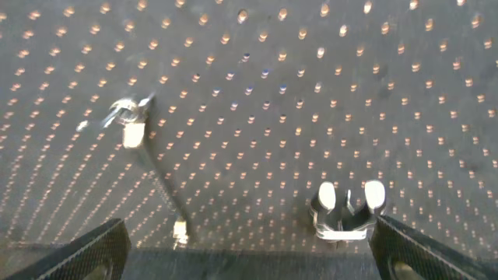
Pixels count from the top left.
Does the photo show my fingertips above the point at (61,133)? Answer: No.
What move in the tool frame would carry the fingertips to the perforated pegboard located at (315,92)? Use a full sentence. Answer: In the gripper's frame, the offset from the fingertips to the perforated pegboard located at (315,92) is 2 inches right, 1 inch up and 5 inches forward.
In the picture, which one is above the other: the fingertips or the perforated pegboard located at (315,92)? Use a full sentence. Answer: In the picture, the perforated pegboard located at (315,92) is above the fingertips.
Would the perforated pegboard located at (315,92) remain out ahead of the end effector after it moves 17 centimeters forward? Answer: No.
